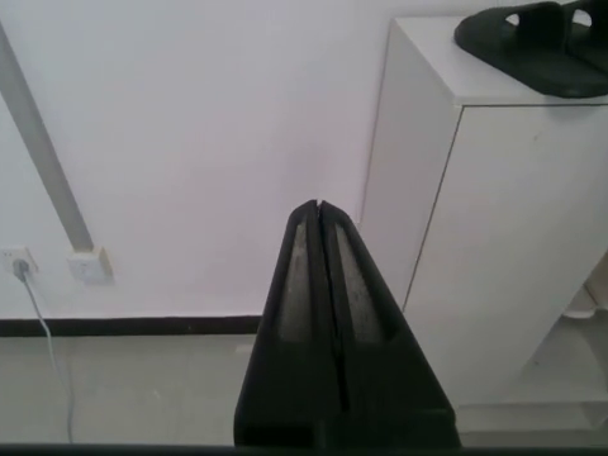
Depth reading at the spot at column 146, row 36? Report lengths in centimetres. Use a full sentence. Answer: The spot at column 146, row 36 is at a depth of 47.3 cm.
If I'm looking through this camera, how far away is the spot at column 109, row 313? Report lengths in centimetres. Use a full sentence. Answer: The estimated depth of the spot at column 109, row 313 from the camera is 78.0 cm.
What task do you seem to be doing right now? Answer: No clear task; the gripper looks idle.
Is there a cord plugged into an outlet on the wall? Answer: Yes, a cord is plugged into an outlet on the left side of the wall.
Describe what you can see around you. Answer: I see a white wall with a dark baseboard above a pale, shiny floor, and a cord plugged into an outlet on the left. On the right is a white cabinet with a black object on top. My dark gripper fingers point into the middle of the view and look closed.
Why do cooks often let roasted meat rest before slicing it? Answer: Resting helps the meat hold on to more of its juices when it is cut.
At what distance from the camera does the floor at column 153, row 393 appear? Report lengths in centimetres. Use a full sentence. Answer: In camera coordinates, the floor at column 153, row 393 has a depth of 75.4 cm.
